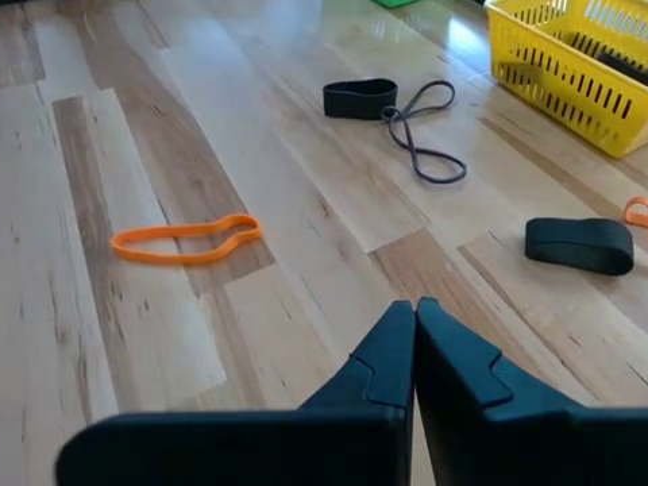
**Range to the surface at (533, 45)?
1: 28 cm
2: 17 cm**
1

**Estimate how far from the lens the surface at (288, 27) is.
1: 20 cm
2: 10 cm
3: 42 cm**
3

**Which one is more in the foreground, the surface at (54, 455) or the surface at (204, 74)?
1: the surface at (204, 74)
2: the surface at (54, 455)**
2

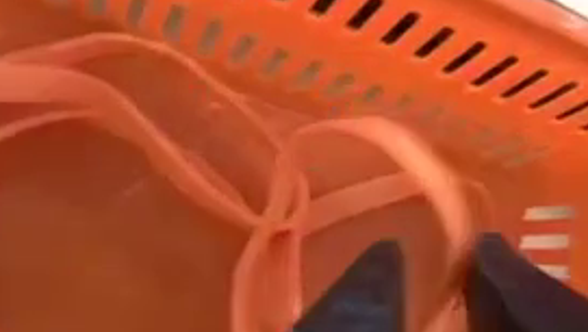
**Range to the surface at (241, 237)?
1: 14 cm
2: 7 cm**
1

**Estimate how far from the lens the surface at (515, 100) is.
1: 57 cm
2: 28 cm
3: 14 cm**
3

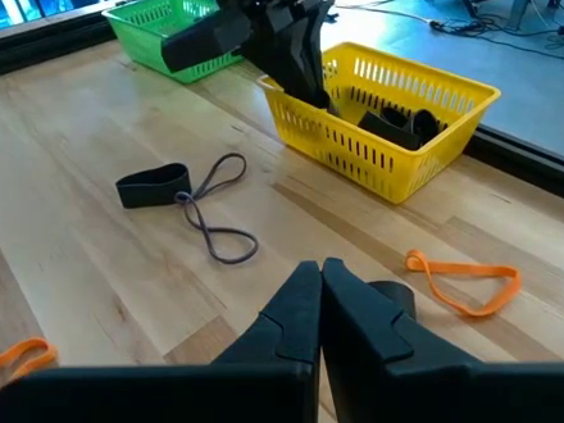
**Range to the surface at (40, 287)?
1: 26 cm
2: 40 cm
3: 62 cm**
1

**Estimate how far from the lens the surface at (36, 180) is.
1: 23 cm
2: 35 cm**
2

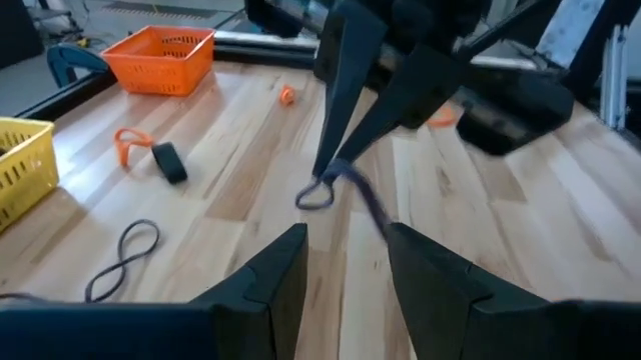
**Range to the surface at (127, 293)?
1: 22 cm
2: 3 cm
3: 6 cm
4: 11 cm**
1

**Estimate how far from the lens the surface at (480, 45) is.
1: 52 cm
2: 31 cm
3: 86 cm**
1

